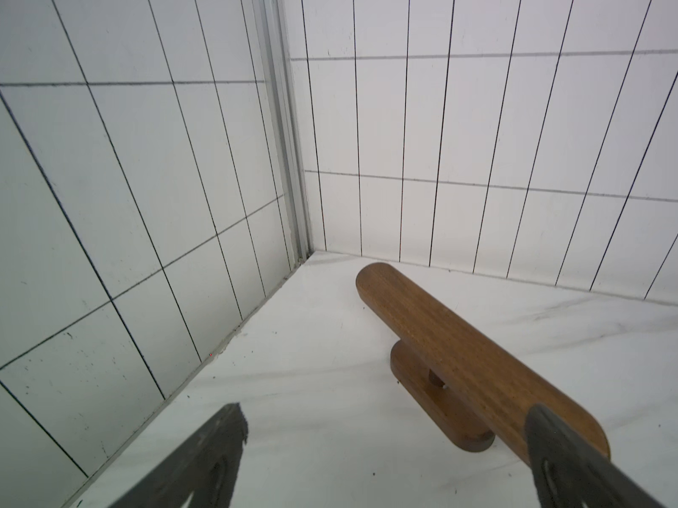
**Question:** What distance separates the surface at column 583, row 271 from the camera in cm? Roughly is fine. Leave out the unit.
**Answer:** 38

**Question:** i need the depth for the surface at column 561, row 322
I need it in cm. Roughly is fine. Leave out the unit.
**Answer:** 33

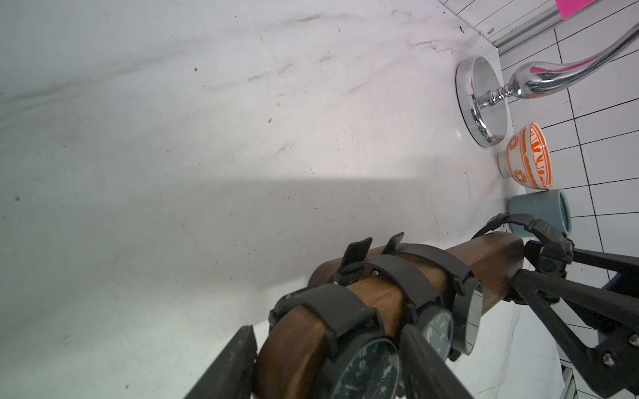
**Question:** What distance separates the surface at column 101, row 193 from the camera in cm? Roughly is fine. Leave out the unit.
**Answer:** 12

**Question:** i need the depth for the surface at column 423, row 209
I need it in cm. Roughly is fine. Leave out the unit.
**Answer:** 28

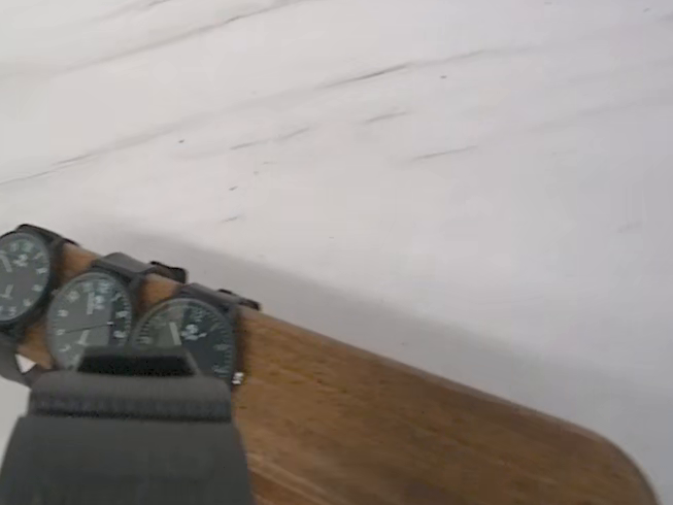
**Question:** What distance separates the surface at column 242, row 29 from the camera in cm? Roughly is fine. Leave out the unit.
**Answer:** 49

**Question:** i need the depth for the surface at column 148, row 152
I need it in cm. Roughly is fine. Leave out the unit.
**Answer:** 43

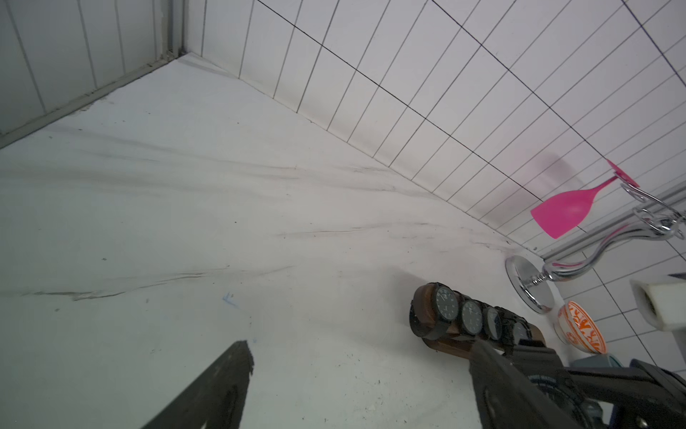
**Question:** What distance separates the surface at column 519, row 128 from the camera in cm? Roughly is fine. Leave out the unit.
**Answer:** 54

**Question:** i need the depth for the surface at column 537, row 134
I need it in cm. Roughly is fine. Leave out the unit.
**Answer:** 55

